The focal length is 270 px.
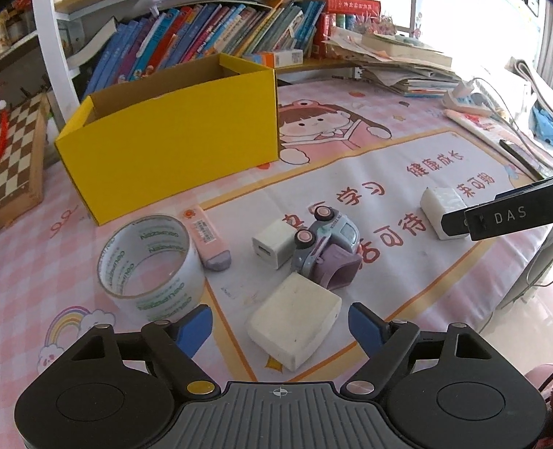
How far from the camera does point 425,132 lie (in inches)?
16.00

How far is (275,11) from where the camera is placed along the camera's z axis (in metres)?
0.526

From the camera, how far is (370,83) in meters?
0.606

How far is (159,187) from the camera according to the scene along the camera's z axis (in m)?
0.283

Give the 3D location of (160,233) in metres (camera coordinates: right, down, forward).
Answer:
(-0.102, 0.007, 0.224)

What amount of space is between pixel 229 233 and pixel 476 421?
0.238 metres

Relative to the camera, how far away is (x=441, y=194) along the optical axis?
243 mm

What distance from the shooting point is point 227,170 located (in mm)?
314

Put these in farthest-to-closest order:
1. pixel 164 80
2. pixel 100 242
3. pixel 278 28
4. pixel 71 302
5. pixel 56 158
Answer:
1. pixel 278 28
2. pixel 56 158
3. pixel 164 80
4. pixel 100 242
5. pixel 71 302

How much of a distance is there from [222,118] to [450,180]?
29.2cm

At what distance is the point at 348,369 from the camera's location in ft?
0.522

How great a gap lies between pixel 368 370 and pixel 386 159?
32.5 centimetres

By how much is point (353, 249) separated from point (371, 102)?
436mm

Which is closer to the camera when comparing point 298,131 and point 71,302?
point 71,302

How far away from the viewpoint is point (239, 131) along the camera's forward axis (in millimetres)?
287

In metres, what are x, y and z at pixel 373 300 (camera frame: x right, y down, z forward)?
(0.075, 0.058, 0.195)

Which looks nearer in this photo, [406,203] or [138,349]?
[138,349]
